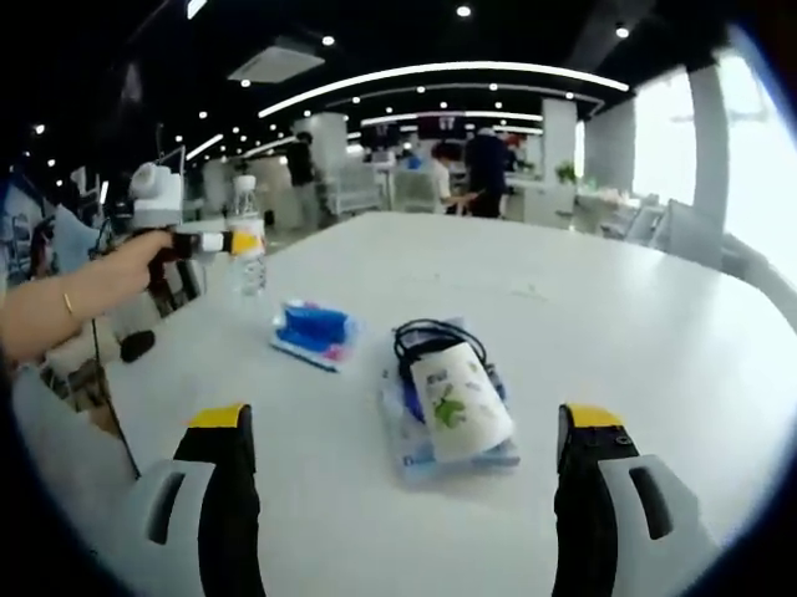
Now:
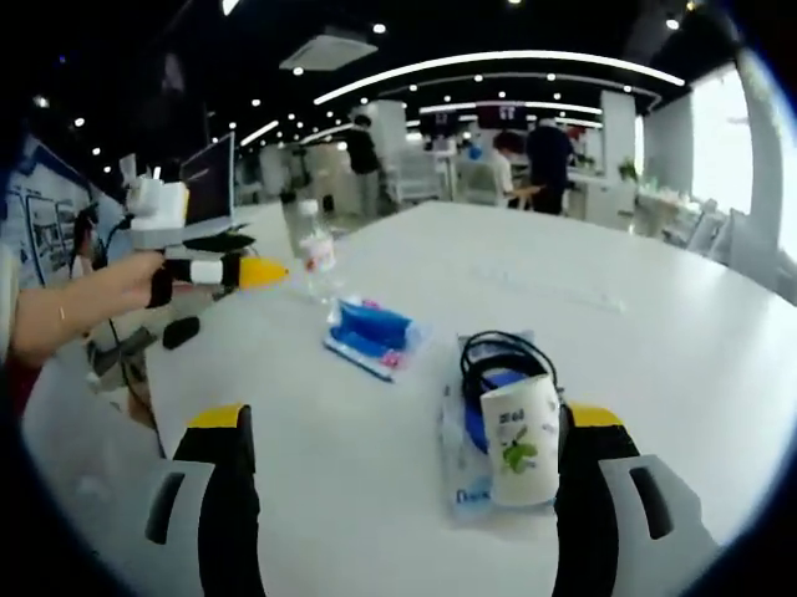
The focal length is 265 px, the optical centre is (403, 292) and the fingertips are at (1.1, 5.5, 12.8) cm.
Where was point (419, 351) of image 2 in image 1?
[358, 343]
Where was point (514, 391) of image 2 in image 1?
[437, 356]
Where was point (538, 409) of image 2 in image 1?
[460, 370]
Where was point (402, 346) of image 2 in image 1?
[343, 339]
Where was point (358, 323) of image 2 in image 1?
[301, 323]
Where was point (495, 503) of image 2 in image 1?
[438, 462]
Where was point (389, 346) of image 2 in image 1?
[331, 341]
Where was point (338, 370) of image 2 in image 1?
[286, 366]
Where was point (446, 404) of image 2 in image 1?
[385, 385]
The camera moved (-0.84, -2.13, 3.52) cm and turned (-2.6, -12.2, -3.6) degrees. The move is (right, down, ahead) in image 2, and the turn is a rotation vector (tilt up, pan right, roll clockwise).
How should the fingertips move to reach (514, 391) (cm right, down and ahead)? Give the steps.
Match in image 1: (437, 356)
Lens distortion: too large to triangulate
Depth by eye ~ 14.9 cm
Right of the camera ~ 7.0 cm
Down from the camera ~ 6.2 cm
From the fingertips = (right, down, depth) - fingertips = (7.0, 6.2, 14.9) - (1.1, 5.5, 12.8) = (5.9, 0.7, 2.1) cm
Would the fingertips close on that exact spot? no
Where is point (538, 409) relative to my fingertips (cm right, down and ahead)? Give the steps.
Match in image 1: (460, 370)
Lens distortion: too large to triangulate
Depth by eye ~ 13.7 cm
Right of the camera ~ 8.3 cm
Down from the camera ~ 7.3 cm
From the fingertips = (right, down, depth) - fingertips = (8.3, 7.3, 13.7) - (1.1, 5.5, 12.8) = (7.2, 1.8, 0.9) cm
Would the fingertips close on that exact spot? no
